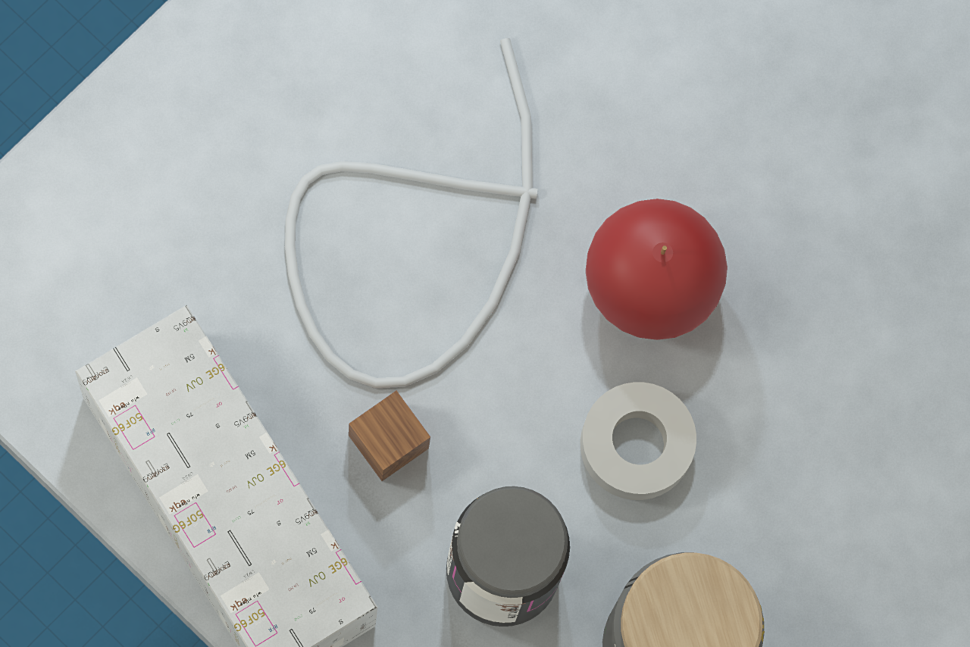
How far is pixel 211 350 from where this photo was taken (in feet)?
6.300

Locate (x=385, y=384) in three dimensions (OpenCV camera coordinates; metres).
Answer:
(-0.058, 0.036, 1.988)

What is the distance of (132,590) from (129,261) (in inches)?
30.85

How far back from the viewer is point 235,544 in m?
1.895

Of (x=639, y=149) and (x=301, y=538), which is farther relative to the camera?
(x=639, y=149)

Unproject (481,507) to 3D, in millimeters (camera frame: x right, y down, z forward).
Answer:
(-2, 101, 1871)

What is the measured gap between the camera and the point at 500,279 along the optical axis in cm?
200.6

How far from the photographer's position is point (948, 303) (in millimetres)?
2023

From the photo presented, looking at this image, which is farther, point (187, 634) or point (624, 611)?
point (187, 634)

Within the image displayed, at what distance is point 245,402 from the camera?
6.280 feet

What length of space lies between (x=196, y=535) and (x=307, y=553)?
6.2 centimetres

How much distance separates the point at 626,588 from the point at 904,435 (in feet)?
0.720

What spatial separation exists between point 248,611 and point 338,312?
0.208 metres

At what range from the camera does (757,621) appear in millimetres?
1867

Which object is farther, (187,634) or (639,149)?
(187,634)

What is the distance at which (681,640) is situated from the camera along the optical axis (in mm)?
1863

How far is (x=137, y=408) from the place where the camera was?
1.910 meters
